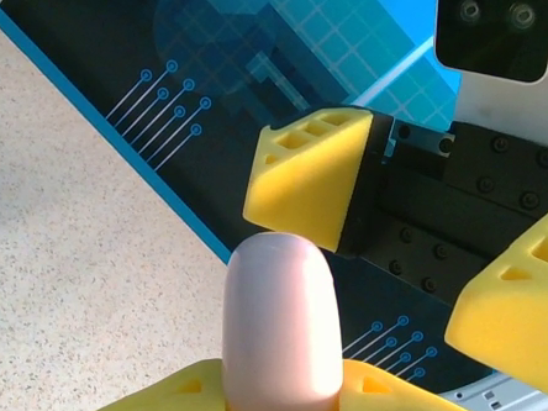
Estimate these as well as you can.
**Question:** When you look at this picture and think about how far things are from the camera, which would you say is nearer, pixel [384, 312] or pixel [168, 369]?
1) pixel [384, 312] 2) pixel [168, 369]
**Answer:** 2) pixel [168, 369]

**Question:** Looking at this photo, what's the depth of pixel [264, 94]?
1) 71.3 cm 2) 145.8 cm
**Answer:** 1) 71.3 cm

**Question:** depth of pixel [442, 9]
1) 44.8 cm 2) 16.4 cm 3) 27.1 cm
**Answer:** 2) 16.4 cm

**Question:** Pixel [358, 12] to pixel [264, 94], how far?
1) 67.3 cm 2) 34.0 cm 3) 133.1 cm 4) 17.2 cm
**Answer:** 4) 17.2 cm

**Question:** Which of these is closer to the viewer: pixel [491, 352] or pixel [358, 12]?
1) pixel [491, 352] 2) pixel [358, 12]
**Answer:** 1) pixel [491, 352]

**Question:** If you stretched a string from pixel [442, 9] straight to pixel [384, 312], how long would it be?
1) 41.2 cm 2) 66.3 cm
**Answer:** 2) 66.3 cm

**Question:** how about pixel [199, 274], is it farther than 41 cm from the camera
1) Yes 2) No
**Answer:** 1) Yes

